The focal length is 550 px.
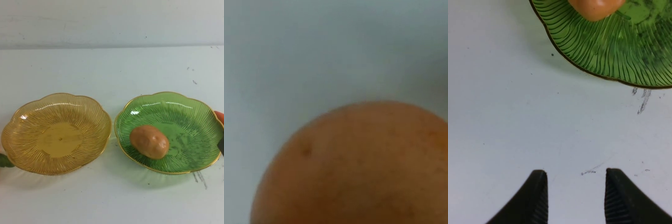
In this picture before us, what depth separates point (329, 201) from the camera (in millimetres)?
105

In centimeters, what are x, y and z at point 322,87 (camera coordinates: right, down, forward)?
(-0.4, -0.7, 14.8)

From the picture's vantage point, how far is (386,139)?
0.356 ft

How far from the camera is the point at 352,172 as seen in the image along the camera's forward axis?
0.106 metres

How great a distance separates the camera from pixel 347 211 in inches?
4.07

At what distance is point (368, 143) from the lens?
10.8 cm

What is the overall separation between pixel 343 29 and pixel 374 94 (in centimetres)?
1.9

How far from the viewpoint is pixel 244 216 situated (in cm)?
15.4

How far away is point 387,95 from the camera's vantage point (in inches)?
5.89

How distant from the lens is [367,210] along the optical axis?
10.2cm

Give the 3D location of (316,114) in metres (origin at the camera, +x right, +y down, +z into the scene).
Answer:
(-0.005, 0.001, 0.149)

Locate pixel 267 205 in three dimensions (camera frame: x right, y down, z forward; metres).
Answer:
(-0.014, 0.019, 0.116)

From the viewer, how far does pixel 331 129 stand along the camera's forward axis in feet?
0.374
